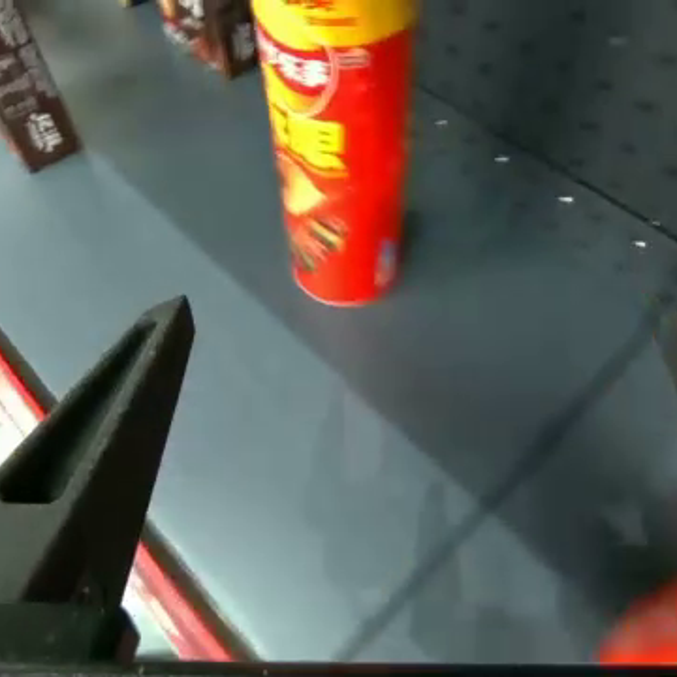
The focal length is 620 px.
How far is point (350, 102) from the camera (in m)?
0.251
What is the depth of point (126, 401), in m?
0.091
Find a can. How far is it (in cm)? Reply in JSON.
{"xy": [333, 44], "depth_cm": 22.9}
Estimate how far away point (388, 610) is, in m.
0.286
